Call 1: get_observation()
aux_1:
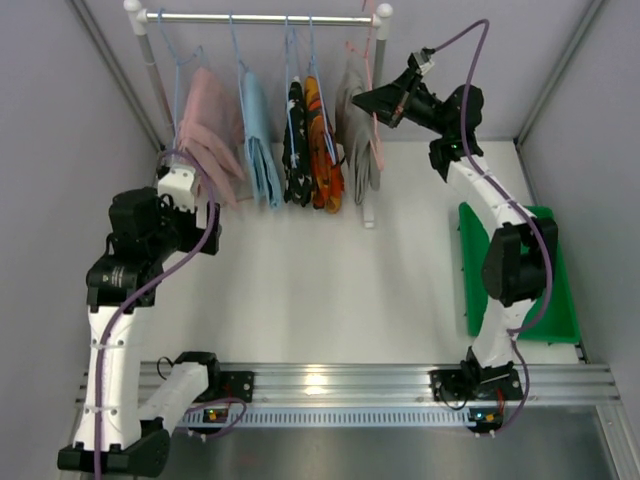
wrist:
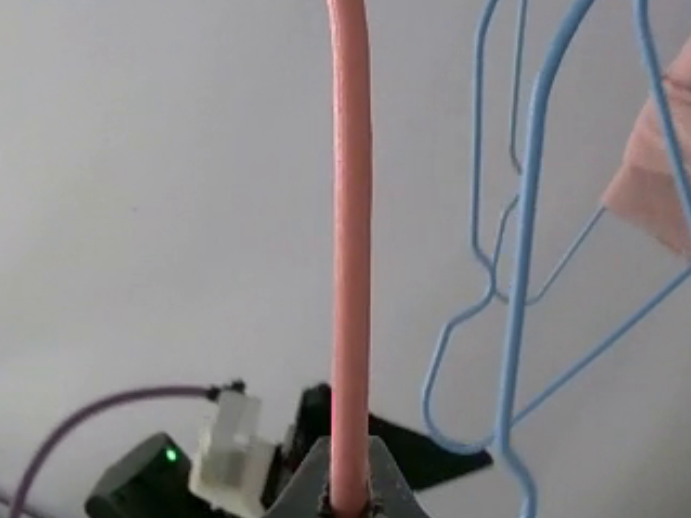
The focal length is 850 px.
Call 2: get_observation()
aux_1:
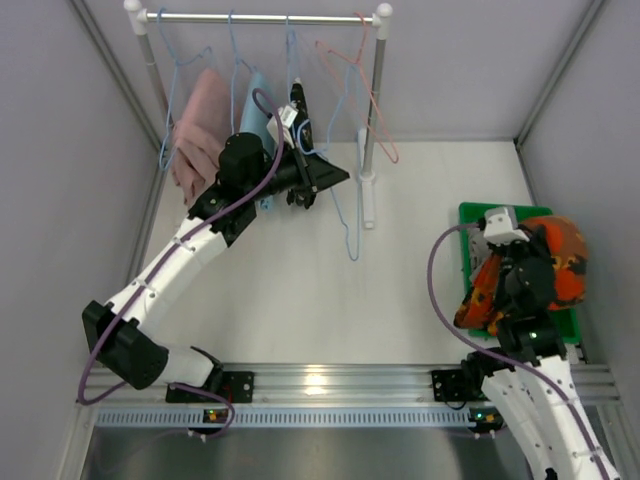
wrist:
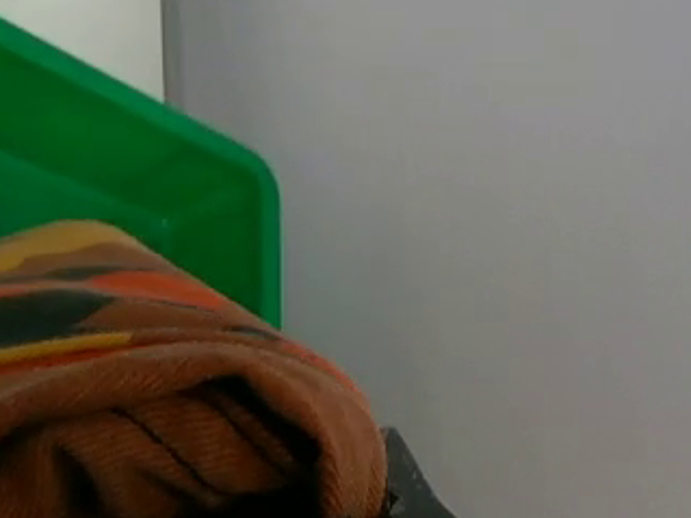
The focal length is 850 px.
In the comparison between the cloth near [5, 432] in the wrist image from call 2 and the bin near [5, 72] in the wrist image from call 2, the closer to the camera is the cloth.
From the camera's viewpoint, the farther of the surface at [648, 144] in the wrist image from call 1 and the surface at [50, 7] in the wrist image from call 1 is the surface at [50, 7] in the wrist image from call 1.
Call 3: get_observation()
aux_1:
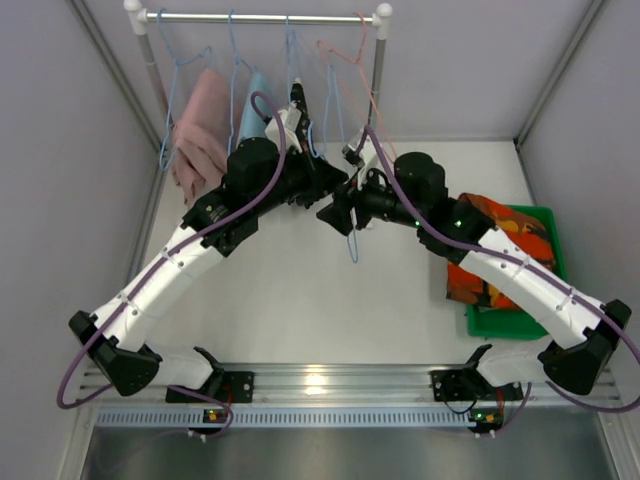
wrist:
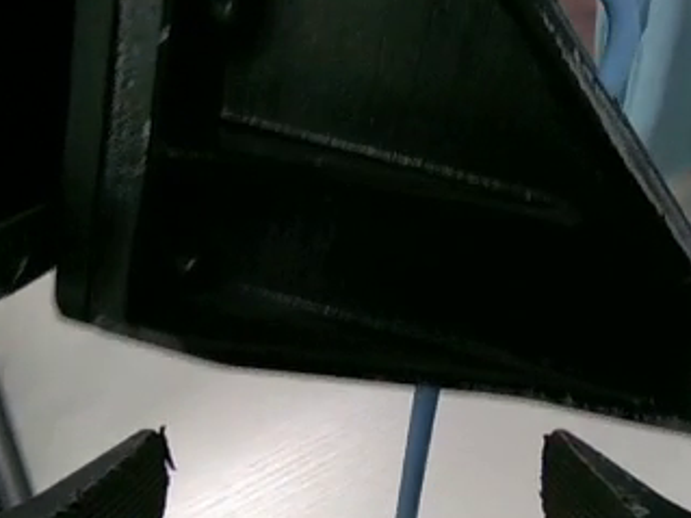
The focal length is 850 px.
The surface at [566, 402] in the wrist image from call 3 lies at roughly 102 mm from the camera.
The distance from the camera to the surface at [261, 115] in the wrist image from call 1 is 766 mm.
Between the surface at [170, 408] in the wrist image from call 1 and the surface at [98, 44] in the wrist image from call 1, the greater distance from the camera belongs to the surface at [170, 408] in the wrist image from call 1.
